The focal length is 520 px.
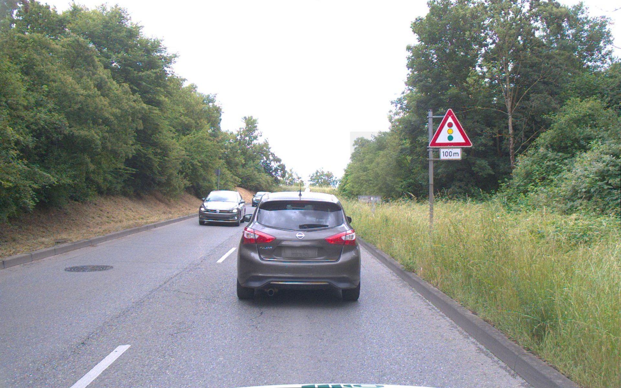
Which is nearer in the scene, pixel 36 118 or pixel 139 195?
pixel 36 118

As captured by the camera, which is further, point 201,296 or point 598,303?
point 201,296

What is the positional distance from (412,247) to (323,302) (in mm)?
3293

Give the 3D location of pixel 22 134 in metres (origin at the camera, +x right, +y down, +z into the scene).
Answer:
(-7.09, -1.31, 12.64)

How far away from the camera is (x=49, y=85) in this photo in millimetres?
14634

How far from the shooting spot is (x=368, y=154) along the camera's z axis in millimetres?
22257

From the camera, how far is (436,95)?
32256mm

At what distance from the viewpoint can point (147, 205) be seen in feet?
87.7

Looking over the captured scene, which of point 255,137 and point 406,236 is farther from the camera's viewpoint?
point 255,137

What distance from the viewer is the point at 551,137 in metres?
22.4

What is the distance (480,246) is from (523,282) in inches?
64.3

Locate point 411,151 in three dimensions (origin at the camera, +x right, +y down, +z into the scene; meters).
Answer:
(6.17, -2.39, 33.43)

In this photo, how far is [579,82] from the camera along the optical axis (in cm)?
3266

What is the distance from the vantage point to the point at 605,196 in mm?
14544

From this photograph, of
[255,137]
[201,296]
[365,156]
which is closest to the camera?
[201,296]

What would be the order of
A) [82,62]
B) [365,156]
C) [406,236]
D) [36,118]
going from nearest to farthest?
1. [406,236]
2. [36,118]
3. [82,62]
4. [365,156]

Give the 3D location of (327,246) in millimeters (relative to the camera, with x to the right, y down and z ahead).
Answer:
(163, 710, 7017)

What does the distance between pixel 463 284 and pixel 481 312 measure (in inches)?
37.3

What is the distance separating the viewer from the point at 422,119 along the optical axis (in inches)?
1238

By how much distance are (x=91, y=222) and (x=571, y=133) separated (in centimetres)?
1904

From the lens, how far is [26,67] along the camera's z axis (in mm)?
13901

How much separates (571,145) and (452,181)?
9.86 m

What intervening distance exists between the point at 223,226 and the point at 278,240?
14958mm
